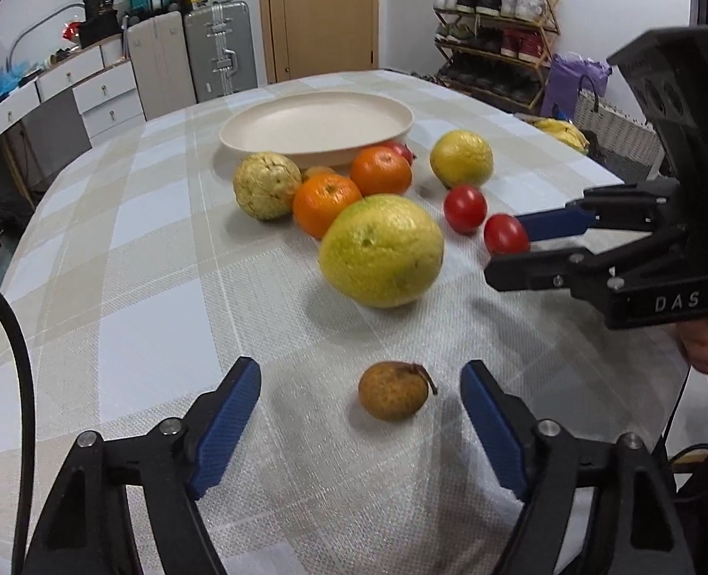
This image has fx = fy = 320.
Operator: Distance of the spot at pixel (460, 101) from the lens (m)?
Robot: The depth is 0.481 metres.
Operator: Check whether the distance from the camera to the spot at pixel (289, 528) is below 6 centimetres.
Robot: No.
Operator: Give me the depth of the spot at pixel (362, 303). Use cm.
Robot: Around 16.8 centimetres.
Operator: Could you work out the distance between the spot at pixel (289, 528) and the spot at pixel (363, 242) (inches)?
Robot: Somewhere around 5.4 inches.
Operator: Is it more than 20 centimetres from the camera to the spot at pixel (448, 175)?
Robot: Yes.
